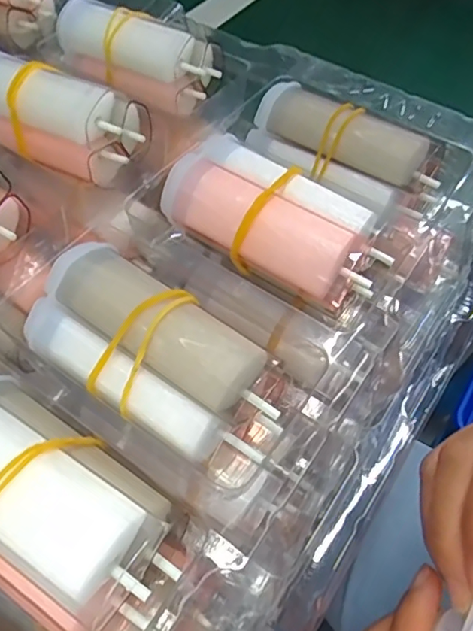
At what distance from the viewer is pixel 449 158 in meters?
0.20

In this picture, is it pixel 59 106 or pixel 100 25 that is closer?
pixel 59 106

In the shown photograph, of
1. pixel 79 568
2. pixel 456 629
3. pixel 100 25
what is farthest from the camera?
pixel 100 25

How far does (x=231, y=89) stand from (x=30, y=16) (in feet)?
0.34

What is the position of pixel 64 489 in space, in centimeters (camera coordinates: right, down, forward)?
(-3.6, 3.6, 10.9)

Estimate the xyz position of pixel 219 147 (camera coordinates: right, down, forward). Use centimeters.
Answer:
(-0.6, -5.4, 17.2)

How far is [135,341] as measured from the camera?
13.3 centimetres

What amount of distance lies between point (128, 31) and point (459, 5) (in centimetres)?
48.8

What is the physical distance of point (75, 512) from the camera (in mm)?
107

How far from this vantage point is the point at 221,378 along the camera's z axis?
4.86 inches

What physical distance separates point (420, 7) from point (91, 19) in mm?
465

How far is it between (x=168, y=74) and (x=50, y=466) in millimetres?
163

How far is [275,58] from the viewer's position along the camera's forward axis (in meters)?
0.23

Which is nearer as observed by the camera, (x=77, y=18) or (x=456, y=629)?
(x=456, y=629)

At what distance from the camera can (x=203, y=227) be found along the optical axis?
0.541 feet

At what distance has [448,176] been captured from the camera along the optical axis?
19.8cm

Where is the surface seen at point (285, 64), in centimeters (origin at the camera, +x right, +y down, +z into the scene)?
(2.1, -10.6, 22.5)

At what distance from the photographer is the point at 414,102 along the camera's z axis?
0.665 ft

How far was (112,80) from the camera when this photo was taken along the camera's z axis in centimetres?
22.7

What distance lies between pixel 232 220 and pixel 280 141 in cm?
5.0

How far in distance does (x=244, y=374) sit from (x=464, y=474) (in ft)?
0.30

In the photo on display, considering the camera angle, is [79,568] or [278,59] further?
[278,59]

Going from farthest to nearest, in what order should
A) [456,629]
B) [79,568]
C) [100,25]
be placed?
[100,25] > [456,629] > [79,568]
